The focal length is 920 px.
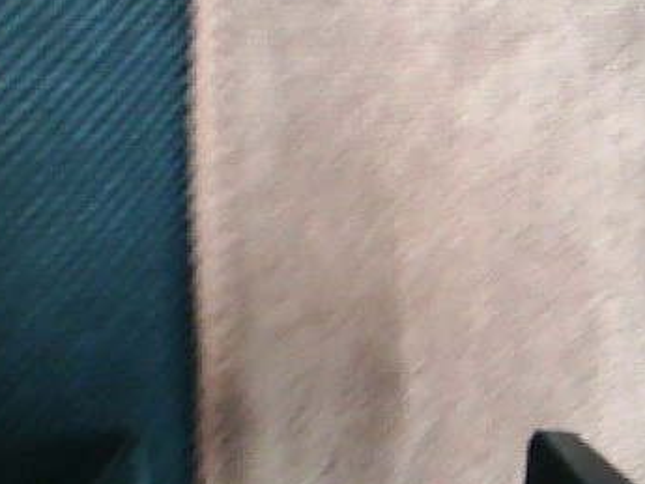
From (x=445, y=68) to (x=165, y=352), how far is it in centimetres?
6.5

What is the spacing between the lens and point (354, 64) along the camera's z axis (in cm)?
13.7

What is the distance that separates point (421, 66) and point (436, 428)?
0.196ft

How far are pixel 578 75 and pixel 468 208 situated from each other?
3.9cm

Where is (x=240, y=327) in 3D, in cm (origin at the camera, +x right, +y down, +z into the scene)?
(-1.1, 1.2, 12.6)

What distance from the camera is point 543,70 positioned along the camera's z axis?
0.544 ft

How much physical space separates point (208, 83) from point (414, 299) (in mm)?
50

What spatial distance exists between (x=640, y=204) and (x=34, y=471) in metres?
0.131

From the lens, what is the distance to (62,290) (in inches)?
4.37

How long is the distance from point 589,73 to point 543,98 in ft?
0.049

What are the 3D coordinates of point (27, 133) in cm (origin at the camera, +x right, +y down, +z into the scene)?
(-3.4, -1.2, 10.6)

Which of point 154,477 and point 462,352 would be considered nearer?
point 154,477

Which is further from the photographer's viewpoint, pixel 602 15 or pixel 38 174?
pixel 602 15

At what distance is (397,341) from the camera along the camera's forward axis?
146 millimetres

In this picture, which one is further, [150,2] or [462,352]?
[462,352]

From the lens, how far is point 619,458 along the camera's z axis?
0.191m

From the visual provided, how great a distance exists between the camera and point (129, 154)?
114mm

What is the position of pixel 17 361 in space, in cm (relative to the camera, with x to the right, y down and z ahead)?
(-3.6, 1.4, 10.9)

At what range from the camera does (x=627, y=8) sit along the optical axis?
181 mm

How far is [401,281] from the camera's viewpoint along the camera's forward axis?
146 mm

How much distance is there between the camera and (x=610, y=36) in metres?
0.178
